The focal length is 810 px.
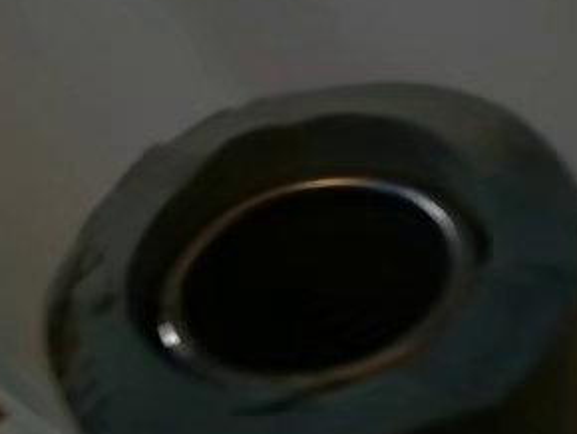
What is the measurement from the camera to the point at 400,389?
6.4cm

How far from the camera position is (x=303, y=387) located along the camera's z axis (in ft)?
0.214

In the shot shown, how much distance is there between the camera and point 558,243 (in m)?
0.064

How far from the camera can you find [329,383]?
6.7cm

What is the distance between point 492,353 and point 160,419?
24 millimetres

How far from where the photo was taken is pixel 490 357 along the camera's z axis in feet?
0.192

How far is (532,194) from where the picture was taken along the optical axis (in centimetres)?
6.7

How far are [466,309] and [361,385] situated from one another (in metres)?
0.011

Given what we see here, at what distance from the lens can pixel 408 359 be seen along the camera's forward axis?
67mm

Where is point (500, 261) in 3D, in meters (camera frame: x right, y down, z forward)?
(0.016, 0.003, 0.062)

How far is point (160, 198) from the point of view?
6.5 centimetres

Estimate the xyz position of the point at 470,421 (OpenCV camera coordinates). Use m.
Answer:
(0.013, 0.014, 0.058)

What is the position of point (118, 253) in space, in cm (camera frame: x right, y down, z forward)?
(-1.3, 0.3, 6.3)

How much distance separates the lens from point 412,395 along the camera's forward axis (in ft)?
0.207
